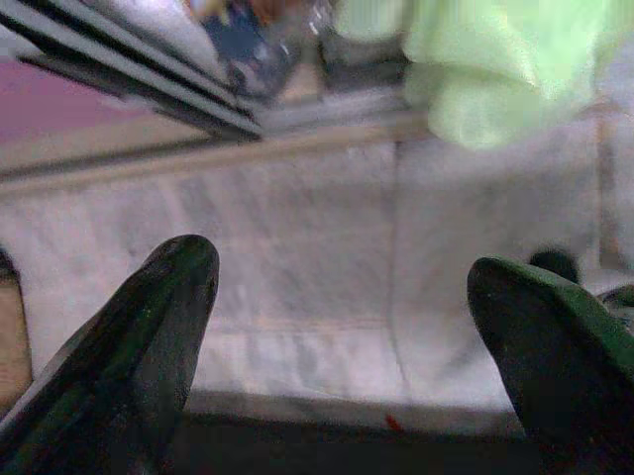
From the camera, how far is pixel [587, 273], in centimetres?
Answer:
58.9 cm.
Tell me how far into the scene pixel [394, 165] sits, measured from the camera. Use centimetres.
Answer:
64.2 cm.
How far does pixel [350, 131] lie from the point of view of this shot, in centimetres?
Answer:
64.7 cm.
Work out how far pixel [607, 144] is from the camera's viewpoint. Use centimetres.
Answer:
57.0 cm.
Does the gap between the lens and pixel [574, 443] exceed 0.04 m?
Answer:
Yes.
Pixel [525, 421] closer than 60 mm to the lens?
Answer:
No.
